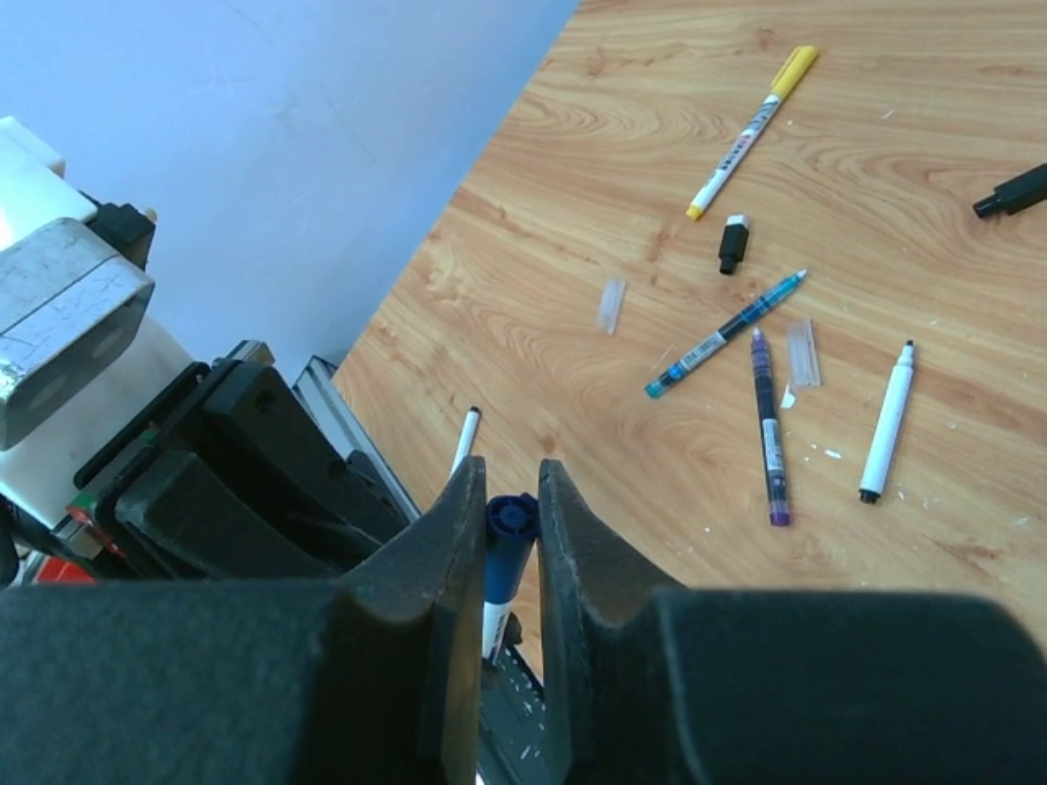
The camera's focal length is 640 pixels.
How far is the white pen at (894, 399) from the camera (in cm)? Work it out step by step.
True size ≈ 8.6 cm
Edge pixels: (867, 503), (911, 340)
Size in pixels = √((911 - 867)² + (503 - 340)²) = 169 px
Depth = focal length · true size / size in pixels = 640 · 8.6 / 169 = 32.6 cm
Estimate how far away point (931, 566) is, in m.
0.281
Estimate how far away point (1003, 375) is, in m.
0.292
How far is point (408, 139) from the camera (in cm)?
72.8
